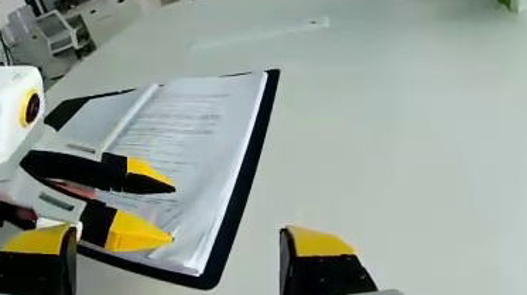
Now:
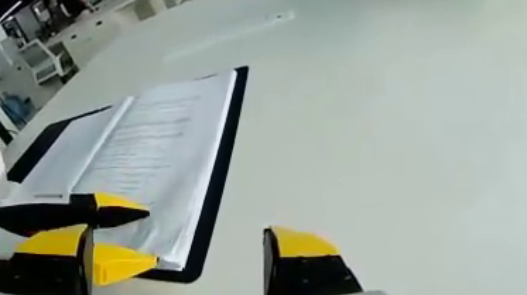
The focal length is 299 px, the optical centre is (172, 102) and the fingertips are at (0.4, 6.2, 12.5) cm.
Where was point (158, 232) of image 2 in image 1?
[178, 235]
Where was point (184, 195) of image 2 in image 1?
[208, 197]
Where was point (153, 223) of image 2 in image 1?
[174, 224]
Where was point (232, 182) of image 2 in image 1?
[258, 189]
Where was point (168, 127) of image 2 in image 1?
[194, 123]
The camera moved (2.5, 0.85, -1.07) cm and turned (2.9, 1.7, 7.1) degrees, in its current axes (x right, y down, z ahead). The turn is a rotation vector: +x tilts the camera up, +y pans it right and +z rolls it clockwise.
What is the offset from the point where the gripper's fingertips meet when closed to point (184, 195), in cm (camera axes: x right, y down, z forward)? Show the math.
Same point in image 1: (208, 197)
Lens distortion: too large to triangulate
Depth ≈ 25.8 cm
Right of the camera ≈ 1.0 cm
Down from the camera ≈ 8.3 cm
From the fingertips = (right, down, depth) - fingertips = (1.0, 8.3, 25.8) - (0.4, 6.2, 12.5) = (0.6, 2.1, 13.3) cm
Between the fingers? no
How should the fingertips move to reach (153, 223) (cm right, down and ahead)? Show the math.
Same point in image 1: (174, 224)
Lens distortion: too large to triangulate
Depth ≈ 24.3 cm
Right of the camera ≈ -1.7 cm
Down from the camera ≈ 10.5 cm
From the fingertips = (right, down, depth) - fingertips = (-1.7, 10.5, 24.3) - (0.4, 6.2, 12.5) = (-2.1, 4.3, 11.8) cm
Between the fingers? no
